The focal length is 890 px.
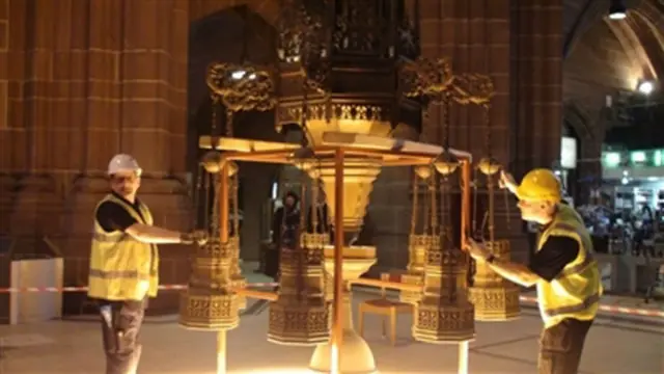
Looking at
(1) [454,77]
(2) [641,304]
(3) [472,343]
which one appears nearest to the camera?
(1) [454,77]

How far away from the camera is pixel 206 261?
4648 mm

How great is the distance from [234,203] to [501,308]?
5.18ft

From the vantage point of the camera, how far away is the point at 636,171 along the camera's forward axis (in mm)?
22906

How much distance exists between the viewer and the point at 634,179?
2308 cm

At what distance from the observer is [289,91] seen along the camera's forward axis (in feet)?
14.9

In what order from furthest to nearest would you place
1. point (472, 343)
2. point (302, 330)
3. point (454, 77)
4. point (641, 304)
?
point (641, 304)
point (472, 343)
point (454, 77)
point (302, 330)

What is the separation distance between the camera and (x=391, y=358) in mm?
7066

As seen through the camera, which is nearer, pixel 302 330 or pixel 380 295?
pixel 302 330

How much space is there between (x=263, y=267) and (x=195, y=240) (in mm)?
10500

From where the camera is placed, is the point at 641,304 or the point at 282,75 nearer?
the point at 282,75

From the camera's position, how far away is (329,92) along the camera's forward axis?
4.27 meters

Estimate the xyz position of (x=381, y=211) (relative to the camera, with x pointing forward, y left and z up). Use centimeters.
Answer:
(1166, -65, -32)

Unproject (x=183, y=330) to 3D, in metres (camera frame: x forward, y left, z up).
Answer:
(8.52, 1.43, -1.38)

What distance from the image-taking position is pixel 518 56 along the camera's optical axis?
41.2 feet

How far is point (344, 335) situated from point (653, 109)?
66.1ft

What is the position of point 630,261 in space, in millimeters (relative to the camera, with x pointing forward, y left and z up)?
(12328, -4140, -1030)

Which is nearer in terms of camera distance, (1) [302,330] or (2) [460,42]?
(1) [302,330]

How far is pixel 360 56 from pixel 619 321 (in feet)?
19.9

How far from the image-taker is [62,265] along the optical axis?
9.44m

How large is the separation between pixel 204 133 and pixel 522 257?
325 inches

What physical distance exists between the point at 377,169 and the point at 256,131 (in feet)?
42.5

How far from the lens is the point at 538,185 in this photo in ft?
13.4
